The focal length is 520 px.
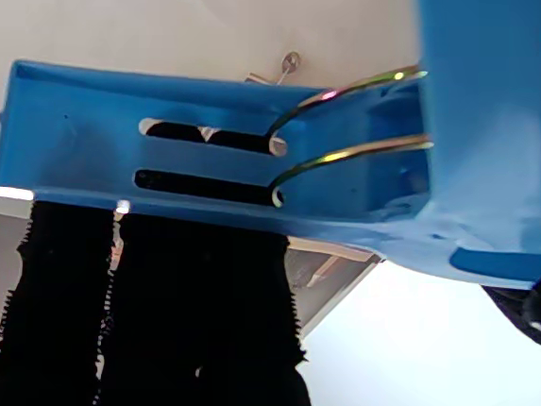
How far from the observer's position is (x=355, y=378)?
1.36 metres

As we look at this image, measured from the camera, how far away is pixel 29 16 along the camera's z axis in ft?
1.81

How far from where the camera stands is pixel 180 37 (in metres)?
0.68

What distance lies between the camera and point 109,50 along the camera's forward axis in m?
0.63

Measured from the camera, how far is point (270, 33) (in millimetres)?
746

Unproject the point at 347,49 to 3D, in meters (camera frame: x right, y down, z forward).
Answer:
(0.108, -0.230, 0.837)

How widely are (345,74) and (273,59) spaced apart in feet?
0.47

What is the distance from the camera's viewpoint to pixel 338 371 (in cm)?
138.5

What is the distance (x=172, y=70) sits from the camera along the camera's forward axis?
69.7 centimetres

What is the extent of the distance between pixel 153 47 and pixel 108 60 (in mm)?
63

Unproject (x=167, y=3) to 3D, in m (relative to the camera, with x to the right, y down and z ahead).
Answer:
(-0.127, -0.249, 0.637)

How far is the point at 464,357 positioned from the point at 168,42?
0.94 meters

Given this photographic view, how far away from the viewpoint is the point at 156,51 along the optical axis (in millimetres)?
666
